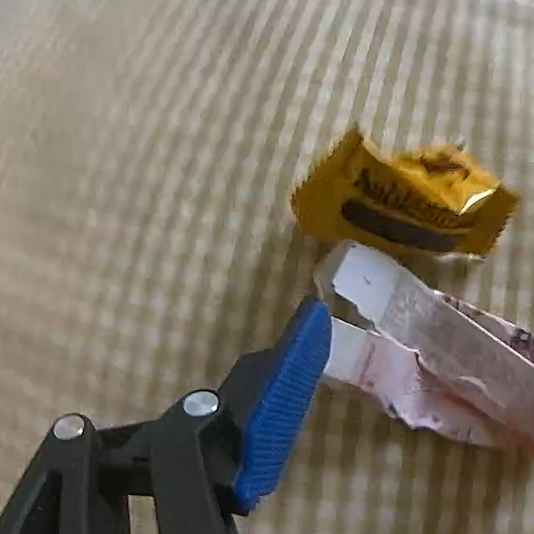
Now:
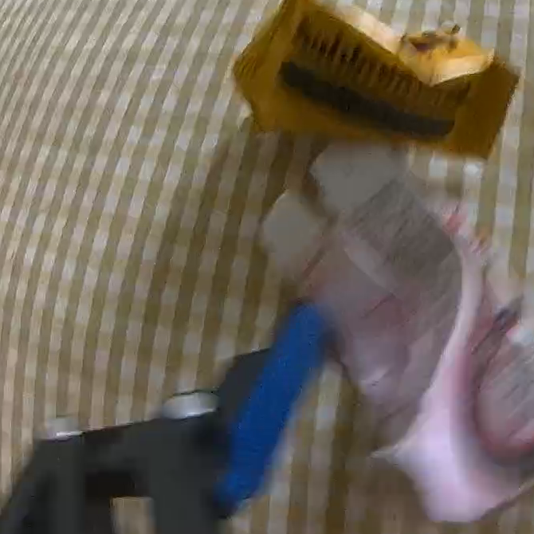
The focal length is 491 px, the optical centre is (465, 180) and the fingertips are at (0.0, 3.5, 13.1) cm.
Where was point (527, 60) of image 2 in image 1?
[517, 170]
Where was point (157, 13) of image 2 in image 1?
[197, 96]
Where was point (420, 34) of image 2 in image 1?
[435, 153]
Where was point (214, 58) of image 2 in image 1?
[258, 150]
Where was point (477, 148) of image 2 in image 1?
[481, 250]
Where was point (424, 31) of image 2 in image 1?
[436, 147]
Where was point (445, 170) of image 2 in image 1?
[453, 259]
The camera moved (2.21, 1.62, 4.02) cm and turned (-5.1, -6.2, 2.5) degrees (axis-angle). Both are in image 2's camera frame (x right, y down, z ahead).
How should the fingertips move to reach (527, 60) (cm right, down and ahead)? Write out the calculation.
Match in image 1: (517, 170)
Lens distortion: small
Without the rotation = (517, 170) rotated by (5.1, 6.2, -2.5) degrees = (571, 122)
Shift in y = 122 - 60 = 62 px
Pixels from centre = 122 - 180 = -58 px
Depth = (focal length * move down - pixels from centre * move ahead) / shift = (491 * 1.62 - (-58) * 4.02) / 62 = (795.42 - (-233.16)) / 62 = 1028.58 / 62 = 16.6 cm
Right of the camera ≈ 2.2 cm
Down from the camera ≈ -4.2 cm
From the fingertips = (right, down, depth) - fingertips = (2.2, -4.2, 16.6) - (0.0, 3.5, 13.1) = (2.2, -7.7, 3.5) cm
Between the fingers? no
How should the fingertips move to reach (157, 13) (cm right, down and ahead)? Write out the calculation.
Match in image 1: (197, 96)
Lens distortion: too large to triangulate
Estimated depth ≈ 15.1 cm
Right of the camera ≈ -11.6 cm
Down from the camera ≈ -6.3 cm
From the fingertips = (right, down, depth) - fingertips = (-11.6, -6.3, 15.1) - (0.0, 3.5, 13.1) = (-11.6, -9.8, 2.0) cm
Between the fingers? no
